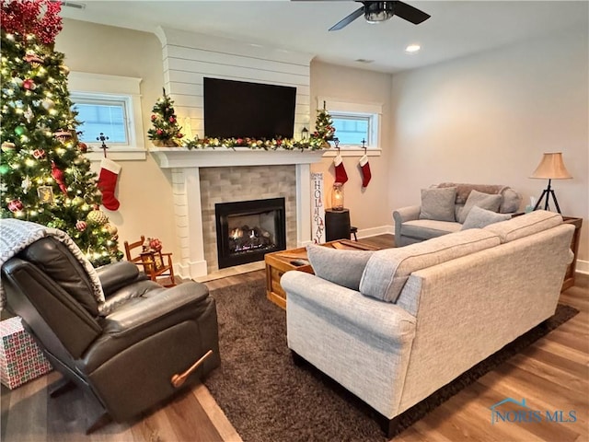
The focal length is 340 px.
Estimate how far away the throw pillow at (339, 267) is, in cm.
186.0
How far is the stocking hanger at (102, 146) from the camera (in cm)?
352.0
